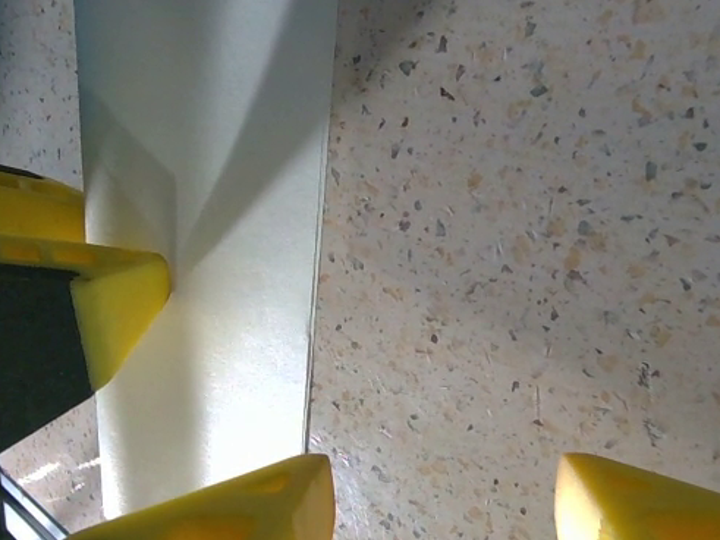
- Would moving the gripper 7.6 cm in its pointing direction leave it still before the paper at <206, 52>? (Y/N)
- Y
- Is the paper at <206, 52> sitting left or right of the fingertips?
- left
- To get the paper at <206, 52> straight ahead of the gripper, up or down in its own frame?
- up
